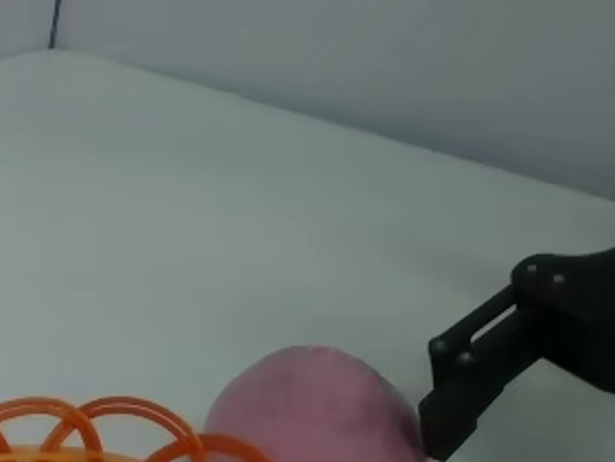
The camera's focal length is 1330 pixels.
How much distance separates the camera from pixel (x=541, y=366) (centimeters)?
53
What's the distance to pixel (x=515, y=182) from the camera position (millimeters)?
787
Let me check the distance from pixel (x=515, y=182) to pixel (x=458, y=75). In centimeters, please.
8
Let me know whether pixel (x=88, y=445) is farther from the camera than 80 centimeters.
No
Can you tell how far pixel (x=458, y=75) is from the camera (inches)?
32
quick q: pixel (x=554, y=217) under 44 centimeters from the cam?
No
